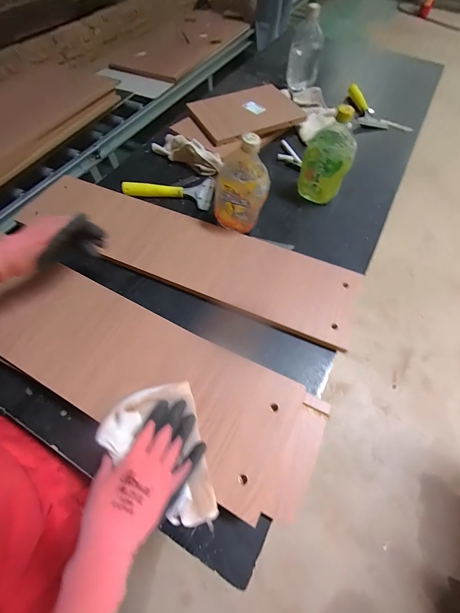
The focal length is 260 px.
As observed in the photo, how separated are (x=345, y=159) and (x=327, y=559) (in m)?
1.29

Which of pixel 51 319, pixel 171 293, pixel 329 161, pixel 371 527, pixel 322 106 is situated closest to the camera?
pixel 51 319

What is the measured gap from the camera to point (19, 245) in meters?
0.36

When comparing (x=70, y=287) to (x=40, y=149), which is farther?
(x=40, y=149)

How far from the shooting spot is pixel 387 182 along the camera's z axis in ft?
2.29

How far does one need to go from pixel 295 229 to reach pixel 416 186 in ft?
5.72

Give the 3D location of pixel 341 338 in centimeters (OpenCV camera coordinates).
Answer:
(54.7, 15.8, 128.4)

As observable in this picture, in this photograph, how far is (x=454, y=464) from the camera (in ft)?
3.49

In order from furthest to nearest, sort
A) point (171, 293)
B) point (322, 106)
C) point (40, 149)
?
point (40, 149) → point (322, 106) → point (171, 293)

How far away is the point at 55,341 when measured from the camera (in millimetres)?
402

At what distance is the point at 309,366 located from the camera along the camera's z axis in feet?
1.50

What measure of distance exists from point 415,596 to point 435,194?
84.91 inches

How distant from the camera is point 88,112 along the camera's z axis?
4.571 ft

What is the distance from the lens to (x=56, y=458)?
0.45m

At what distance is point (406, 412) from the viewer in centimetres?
113.5

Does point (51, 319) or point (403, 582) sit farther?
point (403, 582)

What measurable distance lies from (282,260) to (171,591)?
1.17 metres

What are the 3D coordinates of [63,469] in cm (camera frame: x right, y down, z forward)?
(-28.2, 27.5, 44.2)

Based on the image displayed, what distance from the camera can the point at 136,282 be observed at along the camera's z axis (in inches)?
20.60

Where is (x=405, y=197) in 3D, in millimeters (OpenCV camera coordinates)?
(1139, -703, 1693)

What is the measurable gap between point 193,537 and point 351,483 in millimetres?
926

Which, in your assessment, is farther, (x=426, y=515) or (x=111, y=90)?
(x=111, y=90)

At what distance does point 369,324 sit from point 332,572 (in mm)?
994
